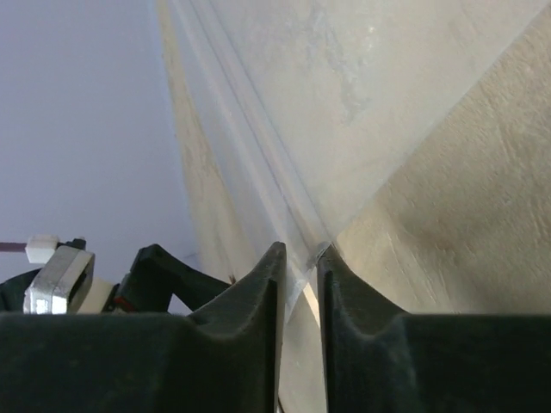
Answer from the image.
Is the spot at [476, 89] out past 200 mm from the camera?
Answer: No
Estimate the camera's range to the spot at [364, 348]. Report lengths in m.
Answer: It's about 0.043 m away.
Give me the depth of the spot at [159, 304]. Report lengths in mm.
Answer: Approximately 339 mm.
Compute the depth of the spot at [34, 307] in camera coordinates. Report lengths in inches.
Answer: 10.2 in or so.
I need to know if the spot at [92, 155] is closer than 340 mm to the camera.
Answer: No
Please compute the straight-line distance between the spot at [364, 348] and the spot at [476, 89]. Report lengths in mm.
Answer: It's about 79 mm.
